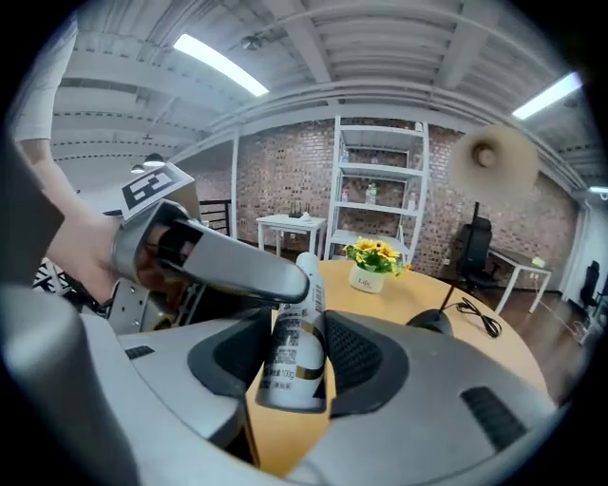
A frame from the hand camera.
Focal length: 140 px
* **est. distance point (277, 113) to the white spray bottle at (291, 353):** 10.4 feet
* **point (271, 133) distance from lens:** 7.7 feet
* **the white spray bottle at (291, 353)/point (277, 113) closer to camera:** the white spray bottle at (291, 353)
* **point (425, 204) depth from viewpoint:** 5.5 feet
